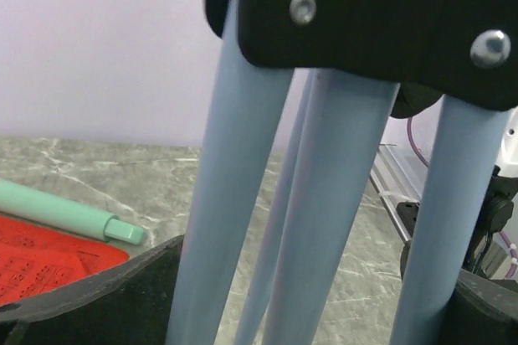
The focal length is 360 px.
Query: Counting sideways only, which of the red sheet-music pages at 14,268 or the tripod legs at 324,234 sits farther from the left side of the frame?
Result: The tripod legs.
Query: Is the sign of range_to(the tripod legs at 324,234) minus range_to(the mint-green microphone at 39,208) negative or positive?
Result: Negative.
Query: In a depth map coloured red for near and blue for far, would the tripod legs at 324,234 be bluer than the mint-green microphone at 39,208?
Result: No.
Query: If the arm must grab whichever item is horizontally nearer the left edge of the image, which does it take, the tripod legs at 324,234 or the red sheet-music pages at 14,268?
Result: The red sheet-music pages.
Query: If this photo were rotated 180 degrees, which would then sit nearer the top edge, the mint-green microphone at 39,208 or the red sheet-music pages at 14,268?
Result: The red sheet-music pages.
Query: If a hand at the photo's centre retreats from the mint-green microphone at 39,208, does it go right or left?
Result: Right.
